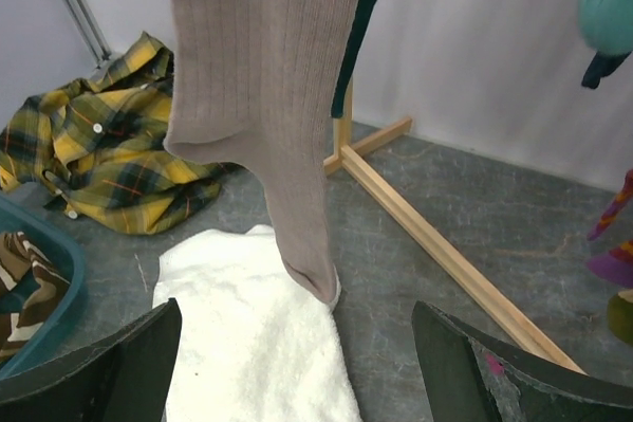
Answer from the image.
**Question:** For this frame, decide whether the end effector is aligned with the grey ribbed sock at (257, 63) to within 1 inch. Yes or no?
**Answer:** No.

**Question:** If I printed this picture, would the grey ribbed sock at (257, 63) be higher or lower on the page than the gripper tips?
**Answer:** Higher.

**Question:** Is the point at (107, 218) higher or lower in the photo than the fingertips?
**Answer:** Higher.

